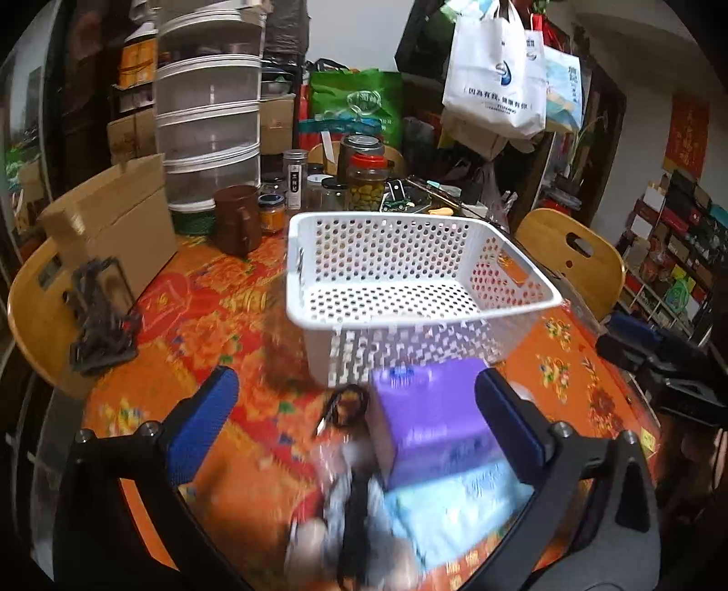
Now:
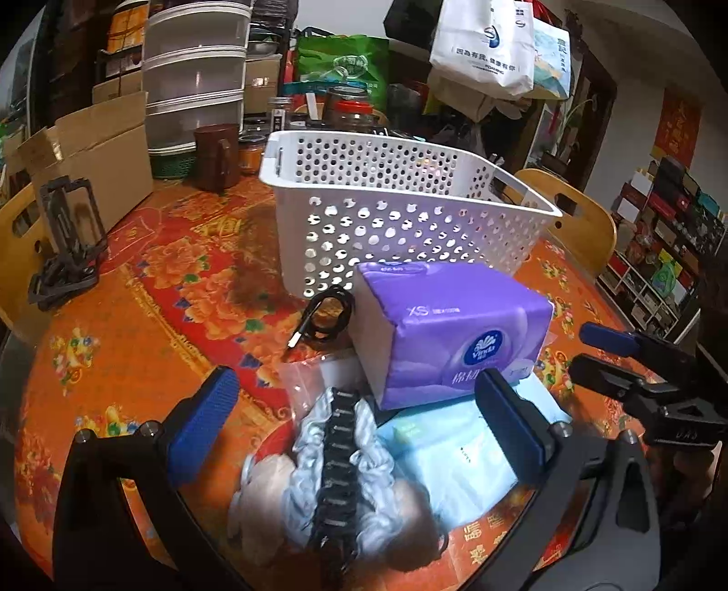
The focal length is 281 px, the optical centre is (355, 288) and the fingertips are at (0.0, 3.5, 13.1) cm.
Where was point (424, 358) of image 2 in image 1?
[419, 461]
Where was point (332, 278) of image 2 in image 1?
[352, 373]
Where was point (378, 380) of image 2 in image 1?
[385, 468]
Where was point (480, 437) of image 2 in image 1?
[461, 501]
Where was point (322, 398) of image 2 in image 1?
[344, 478]
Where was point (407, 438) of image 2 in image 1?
[406, 504]
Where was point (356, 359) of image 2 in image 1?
[370, 442]
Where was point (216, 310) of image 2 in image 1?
[252, 393]
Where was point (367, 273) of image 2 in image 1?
[379, 390]
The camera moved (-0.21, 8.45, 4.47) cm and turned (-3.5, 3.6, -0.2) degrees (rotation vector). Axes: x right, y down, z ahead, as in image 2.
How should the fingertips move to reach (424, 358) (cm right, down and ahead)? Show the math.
Same point in image 1: (419, 461)
Lens distortion: too large to triangulate
Estimated depth ≈ 14.9 cm
Right of the camera ≈ 3.8 cm
Down from the camera ≈ 3.9 cm
From the fingertips = (right, down, depth) - fingertips = (3.8, 3.9, 14.9) - (0.0, 3.5, 13.1) = (3.8, 0.4, 1.8) cm
Between the fingers? no
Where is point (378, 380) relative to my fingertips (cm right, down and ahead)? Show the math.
Same point in image 1: (385, 468)
Lens distortion: too large to triangulate
Estimated depth ≈ 16.9 cm
Right of the camera ≈ 1.4 cm
Down from the camera ≈ 5.8 cm
From the fingertips = (right, down, depth) - fingertips = (1.4, 5.8, 16.9) - (0.0, 3.5, 13.1) = (1.4, 2.3, 3.8) cm
Between the fingers? no
